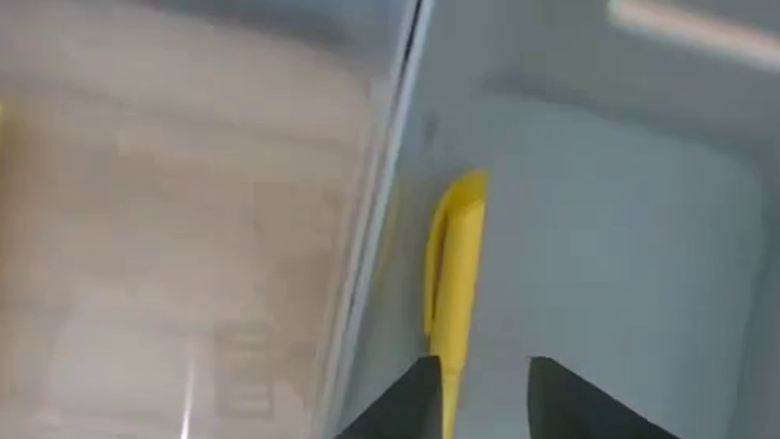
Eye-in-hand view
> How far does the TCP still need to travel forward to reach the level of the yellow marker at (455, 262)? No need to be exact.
about 2in
